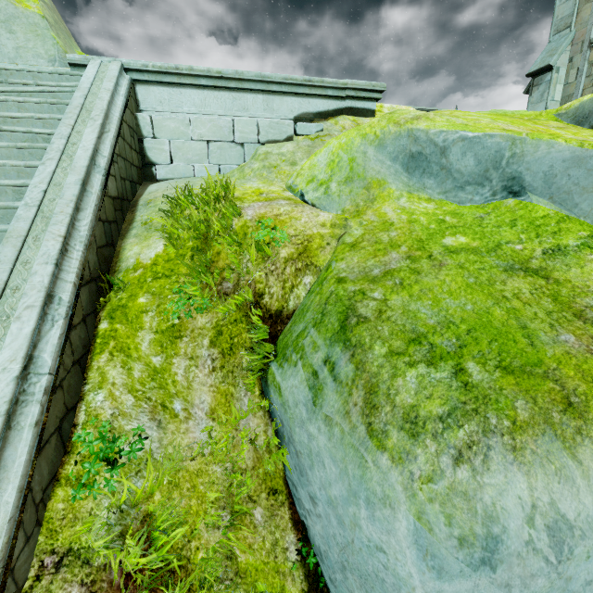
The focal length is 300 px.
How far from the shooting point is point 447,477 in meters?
1.80

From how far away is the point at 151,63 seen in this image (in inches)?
215

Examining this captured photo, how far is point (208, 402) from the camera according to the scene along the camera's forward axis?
9.80 feet

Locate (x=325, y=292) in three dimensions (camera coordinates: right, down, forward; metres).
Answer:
(0.29, -0.04, 2.98)

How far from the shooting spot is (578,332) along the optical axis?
2.21 m

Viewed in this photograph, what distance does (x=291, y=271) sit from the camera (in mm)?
3506

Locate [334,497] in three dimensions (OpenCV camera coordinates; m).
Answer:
(0.28, 1.52, 2.24)

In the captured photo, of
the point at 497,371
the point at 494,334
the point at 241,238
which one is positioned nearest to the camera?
the point at 497,371

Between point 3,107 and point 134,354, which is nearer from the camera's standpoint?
point 134,354

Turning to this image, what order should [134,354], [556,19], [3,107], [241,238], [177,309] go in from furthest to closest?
1. [556,19]
2. [3,107]
3. [241,238]
4. [177,309]
5. [134,354]

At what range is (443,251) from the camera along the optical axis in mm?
3148

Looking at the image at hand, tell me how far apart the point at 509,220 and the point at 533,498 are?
114 inches

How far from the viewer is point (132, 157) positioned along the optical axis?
5066mm

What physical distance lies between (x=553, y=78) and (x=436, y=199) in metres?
11.4

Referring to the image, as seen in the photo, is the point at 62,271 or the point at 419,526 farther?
the point at 62,271

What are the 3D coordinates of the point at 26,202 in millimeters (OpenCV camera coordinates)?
(-2765, -963, 3035)

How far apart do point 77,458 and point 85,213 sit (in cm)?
246

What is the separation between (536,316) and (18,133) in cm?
637

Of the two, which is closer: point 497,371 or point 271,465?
point 497,371

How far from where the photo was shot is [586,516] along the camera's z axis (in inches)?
65.1

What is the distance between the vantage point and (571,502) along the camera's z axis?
1.67 m

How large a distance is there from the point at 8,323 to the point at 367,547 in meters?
3.12

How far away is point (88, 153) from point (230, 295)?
2514 millimetres
